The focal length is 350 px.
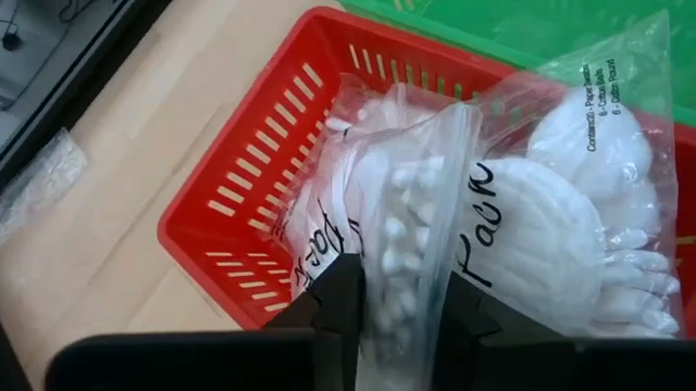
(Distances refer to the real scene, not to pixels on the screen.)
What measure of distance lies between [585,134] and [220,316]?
0.169 metres

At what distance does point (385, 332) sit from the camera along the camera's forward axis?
81 millimetres

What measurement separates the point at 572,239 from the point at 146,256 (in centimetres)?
20.6

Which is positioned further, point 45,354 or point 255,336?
point 45,354

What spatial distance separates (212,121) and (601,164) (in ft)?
0.633

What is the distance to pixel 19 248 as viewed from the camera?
0.234 metres

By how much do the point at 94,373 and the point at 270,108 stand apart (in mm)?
123

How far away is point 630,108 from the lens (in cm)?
9.5

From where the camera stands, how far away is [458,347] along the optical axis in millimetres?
66

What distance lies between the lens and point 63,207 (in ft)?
0.755

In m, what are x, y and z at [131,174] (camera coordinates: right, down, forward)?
(-0.138, -0.015, 0.219)

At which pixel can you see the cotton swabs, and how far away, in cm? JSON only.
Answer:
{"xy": [397, 222], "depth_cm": 8.4}

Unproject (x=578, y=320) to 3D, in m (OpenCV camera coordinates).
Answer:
(0.052, 0.028, 0.080)

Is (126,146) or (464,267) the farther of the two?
(126,146)

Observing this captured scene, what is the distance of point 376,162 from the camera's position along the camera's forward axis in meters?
0.093

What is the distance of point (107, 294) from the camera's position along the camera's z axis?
20.1cm

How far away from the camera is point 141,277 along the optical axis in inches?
7.72

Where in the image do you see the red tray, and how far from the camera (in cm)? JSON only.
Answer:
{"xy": [245, 163], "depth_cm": 14.9}

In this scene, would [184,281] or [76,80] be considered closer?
[184,281]
